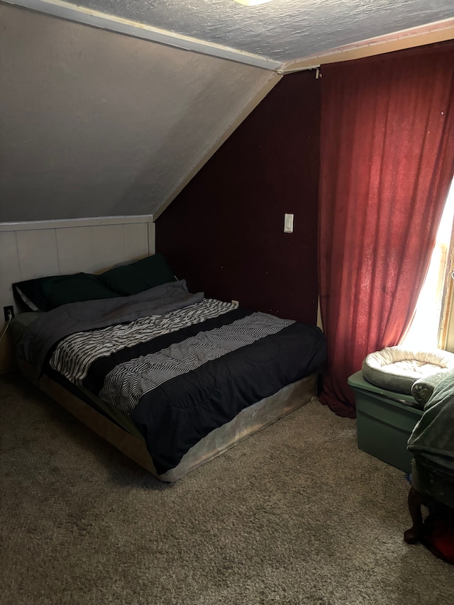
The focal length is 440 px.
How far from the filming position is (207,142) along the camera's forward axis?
128 inches

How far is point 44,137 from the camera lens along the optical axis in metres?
2.54

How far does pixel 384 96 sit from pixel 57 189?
214cm

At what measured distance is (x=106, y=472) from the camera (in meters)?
2.23

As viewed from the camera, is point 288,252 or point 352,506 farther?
point 288,252

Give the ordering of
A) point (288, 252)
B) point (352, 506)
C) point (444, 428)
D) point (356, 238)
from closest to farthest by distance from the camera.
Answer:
point (444, 428) → point (352, 506) → point (356, 238) → point (288, 252)

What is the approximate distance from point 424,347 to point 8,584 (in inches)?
84.5

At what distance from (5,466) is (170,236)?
7.23 feet

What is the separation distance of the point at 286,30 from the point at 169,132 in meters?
1.13

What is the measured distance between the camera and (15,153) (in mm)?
2576

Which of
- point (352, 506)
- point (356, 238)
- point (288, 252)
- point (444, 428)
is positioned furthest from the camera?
point (288, 252)

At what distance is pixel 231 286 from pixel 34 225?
1.54m

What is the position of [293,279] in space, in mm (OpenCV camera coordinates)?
(449, -154, 3000)

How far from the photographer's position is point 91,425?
2.53 metres

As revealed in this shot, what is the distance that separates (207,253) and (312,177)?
1.12 metres

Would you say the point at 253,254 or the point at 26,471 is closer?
the point at 26,471

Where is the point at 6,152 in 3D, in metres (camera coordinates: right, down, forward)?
(-1.26, -0.86, 2.54)

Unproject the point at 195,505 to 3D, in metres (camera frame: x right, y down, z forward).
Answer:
(-0.14, 0.92, 2.02)

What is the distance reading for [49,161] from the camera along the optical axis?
276cm

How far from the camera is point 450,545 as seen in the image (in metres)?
1.73

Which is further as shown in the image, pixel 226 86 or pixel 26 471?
pixel 226 86

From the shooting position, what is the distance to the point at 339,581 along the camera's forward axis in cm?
165

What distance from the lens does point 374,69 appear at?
230cm
